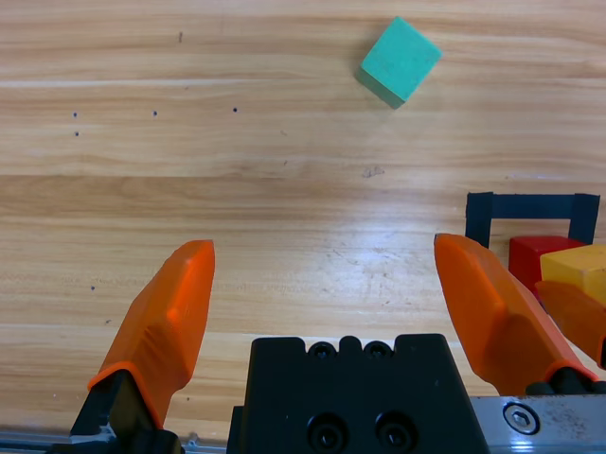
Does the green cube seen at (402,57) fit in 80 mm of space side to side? yes
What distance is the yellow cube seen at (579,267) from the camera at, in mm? approx. 221 mm
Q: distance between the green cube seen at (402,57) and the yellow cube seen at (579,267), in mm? approx. 172 mm
